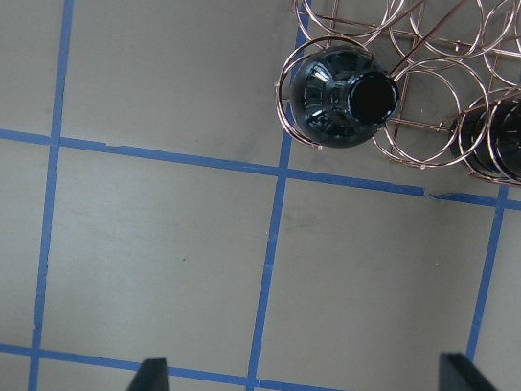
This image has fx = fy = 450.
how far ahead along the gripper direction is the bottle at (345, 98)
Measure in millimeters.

73 millimeters

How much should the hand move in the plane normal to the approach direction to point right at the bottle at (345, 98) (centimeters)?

Right: 2.7 centimeters and up: 10.1 centimeters

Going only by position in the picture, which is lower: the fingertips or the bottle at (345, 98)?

The fingertips

